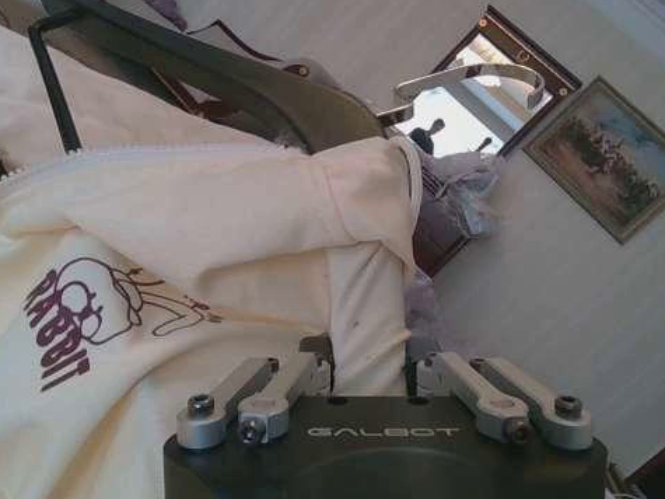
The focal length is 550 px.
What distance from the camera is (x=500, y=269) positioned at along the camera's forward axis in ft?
10.93

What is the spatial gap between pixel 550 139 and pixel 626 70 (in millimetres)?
572

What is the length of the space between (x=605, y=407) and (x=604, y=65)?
198.9cm

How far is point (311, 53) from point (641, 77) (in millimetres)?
2031

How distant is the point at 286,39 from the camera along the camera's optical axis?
3.70 m

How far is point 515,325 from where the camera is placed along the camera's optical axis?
3315mm

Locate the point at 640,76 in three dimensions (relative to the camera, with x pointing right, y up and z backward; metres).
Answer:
(1.782, 1.001, -3.092)

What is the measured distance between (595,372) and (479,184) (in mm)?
1318

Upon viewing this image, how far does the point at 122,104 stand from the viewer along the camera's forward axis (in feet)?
2.85

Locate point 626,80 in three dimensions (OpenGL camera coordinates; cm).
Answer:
(171.0, 98.2, -311.1)

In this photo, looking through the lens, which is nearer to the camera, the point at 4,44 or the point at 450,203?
the point at 4,44

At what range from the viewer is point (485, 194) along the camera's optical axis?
2960mm

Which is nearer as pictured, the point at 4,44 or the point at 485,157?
the point at 4,44

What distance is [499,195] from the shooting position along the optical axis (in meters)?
3.33

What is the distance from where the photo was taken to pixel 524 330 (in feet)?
10.83

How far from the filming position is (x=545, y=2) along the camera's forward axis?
3228 mm

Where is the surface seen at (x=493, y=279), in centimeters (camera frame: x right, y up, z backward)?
(98.0, -18.1, -334.8)

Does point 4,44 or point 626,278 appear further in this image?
point 626,278

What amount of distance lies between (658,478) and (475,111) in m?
2.28

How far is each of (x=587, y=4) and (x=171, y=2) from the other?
2.71 metres

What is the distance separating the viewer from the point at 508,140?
3269 mm
